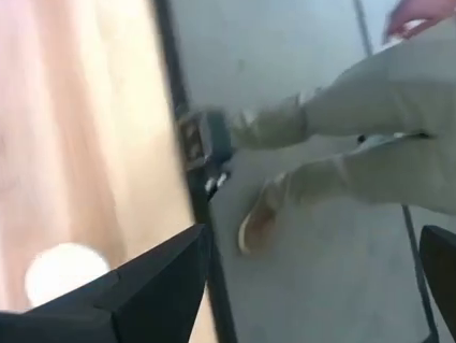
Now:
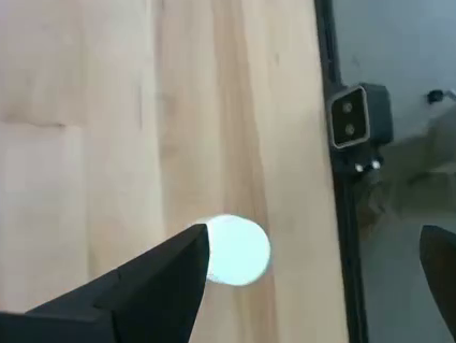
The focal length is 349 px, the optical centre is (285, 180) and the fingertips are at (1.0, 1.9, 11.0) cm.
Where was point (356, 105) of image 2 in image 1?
[196, 131]
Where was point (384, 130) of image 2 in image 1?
[224, 149]
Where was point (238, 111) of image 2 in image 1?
[80, 142]
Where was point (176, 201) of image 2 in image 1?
[14, 239]
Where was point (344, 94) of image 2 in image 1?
[188, 118]
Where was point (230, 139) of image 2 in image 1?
[73, 170]
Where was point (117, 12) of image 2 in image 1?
out of view
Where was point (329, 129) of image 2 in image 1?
[181, 148]
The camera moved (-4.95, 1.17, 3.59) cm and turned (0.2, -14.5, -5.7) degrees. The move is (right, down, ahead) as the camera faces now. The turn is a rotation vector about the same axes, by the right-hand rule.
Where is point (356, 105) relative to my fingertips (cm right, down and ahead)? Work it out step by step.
Match in image 1: (196, 131)
Lens distortion: small
Without the rotation = (196, 131) rotated by (-0.2, 14.5, 5.7) degrees = (291, 130)
Disparity in x = 291 - 356 = -65 px
Pixels from centre = 291 - 285 = 6 px
Depth = (focal length · move right - pixels from centre · move ahead) / disparity = (349 · (-4.95) - 6 · 3.59) / (-65) = (-1727.55 - 21.54) / (-65) = -1749.09 / (-65) = 26.9 cm
Right of the camera = (x - centre x) · depth / focal length = (356 - 285) · 26.9 / 349 = 5.5 cm
Down from the camera = (y - centre y) · depth / focal length = (105 - 180) · 26.9 / 349 = -5.8 cm
From the fingertips = (right, down, depth) - fingertips = (5.5, -5.8, 26.9) - (1.0, 1.9, 11.0) = (4.5, -7.7, 15.9) cm
Would closing now pinch that exact spot? no
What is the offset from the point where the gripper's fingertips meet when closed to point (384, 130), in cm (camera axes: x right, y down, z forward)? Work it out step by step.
Match in image 1: (224, 149)
Lens distortion: small
Without the rotation = (224, 149) rotated by (-0.2, 14.5, 5.7) degrees = (316, 149)
Disparity in x = 316 - 384 = -68 px
Pixels from centre = 316 - 285 = 31 px
Depth = (focal length · move right - pixels from centre · move ahead) / disparity = (349 · (-4.95) - 31 · 3.59) / (-68) = (-1727.55 - 111.29) / (-68) = -1838.84 / (-68) = 27.0 cm
Right of the camera = (x - centre x) · depth / focal length = (384 - 285) · 27.0 / 349 = 7.7 cm
Down from the camera = (y - centre y) · depth / focal length = (130 - 180) · 27.0 / 349 = -3.9 cm
From the fingertips = (right, down, depth) - fingertips = (7.7, -3.9, 27.0) - (1.0, 1.9, 11.0) = (6.7, -5.8, 16.0) cm
Would closing now pinch that exact spot? no
